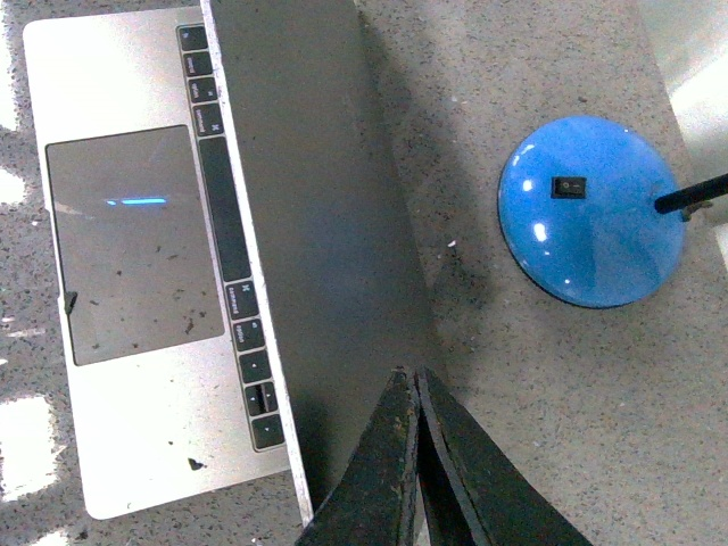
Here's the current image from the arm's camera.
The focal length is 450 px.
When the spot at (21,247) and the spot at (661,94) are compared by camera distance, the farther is the spot at (661,94).
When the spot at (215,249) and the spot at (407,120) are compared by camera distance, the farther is the spot at (407,120).
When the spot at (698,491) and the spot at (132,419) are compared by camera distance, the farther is the spot at (698,491).
